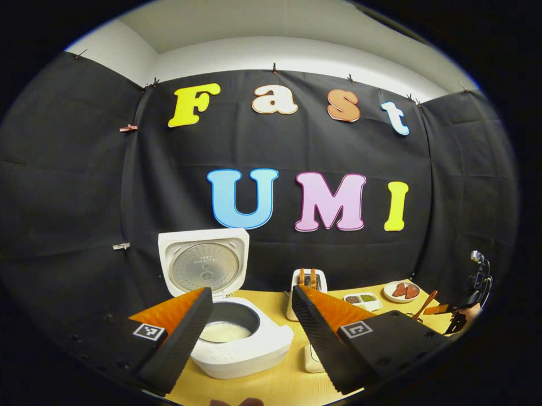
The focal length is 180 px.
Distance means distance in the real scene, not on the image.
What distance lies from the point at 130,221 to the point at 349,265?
3.807 ft

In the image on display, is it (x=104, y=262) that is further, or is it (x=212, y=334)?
(x=104, y=262)

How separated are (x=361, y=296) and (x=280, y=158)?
31.72 inches

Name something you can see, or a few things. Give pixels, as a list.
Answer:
- white rice cooker (247, 347)
- spoon (424, 307)

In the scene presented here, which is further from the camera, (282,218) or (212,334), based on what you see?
(282,218)

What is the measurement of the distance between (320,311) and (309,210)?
721 mm

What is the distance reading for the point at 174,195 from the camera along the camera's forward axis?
2.547 feet

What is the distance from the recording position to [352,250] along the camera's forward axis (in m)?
0.789

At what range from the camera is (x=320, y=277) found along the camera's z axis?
59.3 centimetres

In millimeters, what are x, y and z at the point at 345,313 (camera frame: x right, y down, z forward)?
(50, 78, 87)

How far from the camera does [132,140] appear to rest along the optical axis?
742mm

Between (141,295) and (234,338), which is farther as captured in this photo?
(141,295)

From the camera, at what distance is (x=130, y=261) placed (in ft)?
2.396

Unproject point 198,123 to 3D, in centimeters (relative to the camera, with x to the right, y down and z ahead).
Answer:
(-35.2, -46.2, 77.6)

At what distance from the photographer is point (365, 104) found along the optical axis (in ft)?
2.517

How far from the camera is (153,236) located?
0.770 metres

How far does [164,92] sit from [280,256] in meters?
1.245

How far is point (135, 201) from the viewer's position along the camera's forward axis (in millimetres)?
759
